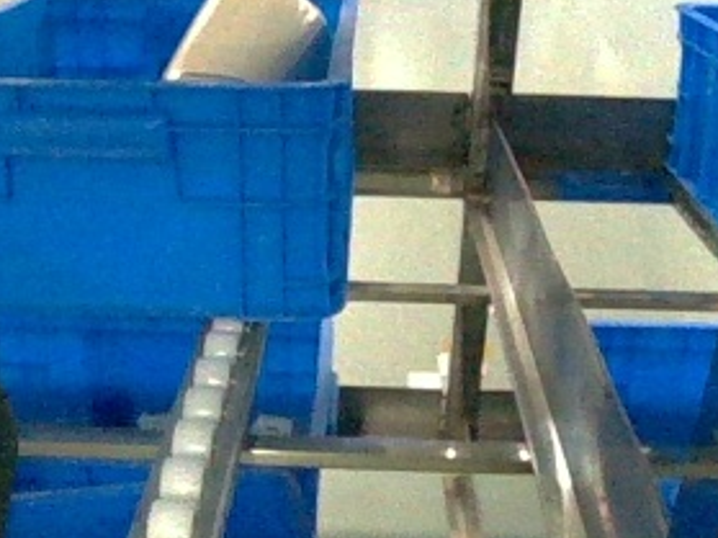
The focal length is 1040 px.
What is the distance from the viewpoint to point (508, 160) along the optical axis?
95.8 centimetres

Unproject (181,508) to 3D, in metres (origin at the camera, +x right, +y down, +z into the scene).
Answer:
(-0.089, 0.118, 0.530)

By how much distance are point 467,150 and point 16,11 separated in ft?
1.49

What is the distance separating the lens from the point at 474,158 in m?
1.03

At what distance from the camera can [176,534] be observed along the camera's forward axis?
517 millimetres

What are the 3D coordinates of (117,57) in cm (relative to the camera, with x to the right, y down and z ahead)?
(-24.1, -21.1, 102.2)

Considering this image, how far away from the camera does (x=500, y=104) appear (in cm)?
102.8

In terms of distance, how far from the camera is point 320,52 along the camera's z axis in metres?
0.90

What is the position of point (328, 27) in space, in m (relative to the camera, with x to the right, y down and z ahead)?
(-0.029, -0.222, 0.938)

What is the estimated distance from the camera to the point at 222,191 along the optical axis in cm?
66.0

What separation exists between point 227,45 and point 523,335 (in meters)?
0.36

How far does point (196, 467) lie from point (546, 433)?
21.8 cm

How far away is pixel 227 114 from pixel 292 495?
46.5 cm

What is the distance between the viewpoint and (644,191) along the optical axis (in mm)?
1031

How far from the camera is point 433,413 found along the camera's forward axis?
4.339 feet

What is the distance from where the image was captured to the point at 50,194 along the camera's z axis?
2.167 ft
